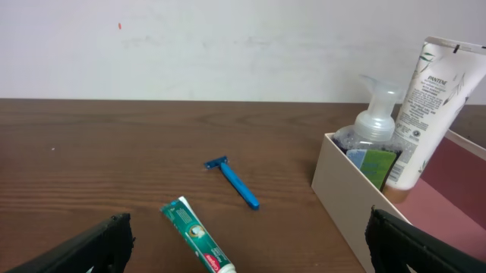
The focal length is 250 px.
The off-center distance of the tube at [449, 72] from the gripper centerline is 21.6 centimeters right.
Along where the gripper points, the separation between its tips and the tube at [449, 72] is 18.9 centimeters.
